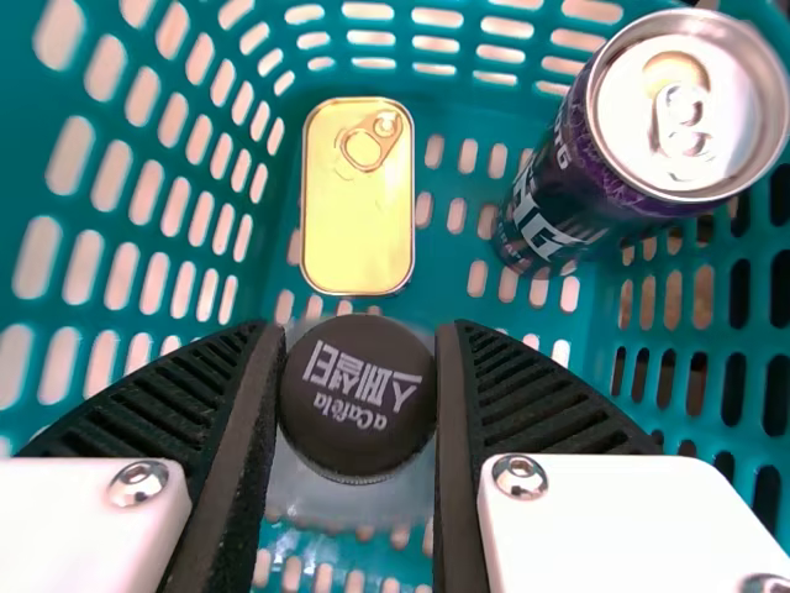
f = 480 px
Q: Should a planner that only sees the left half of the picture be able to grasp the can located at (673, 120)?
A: no
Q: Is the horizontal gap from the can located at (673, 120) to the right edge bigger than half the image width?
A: no
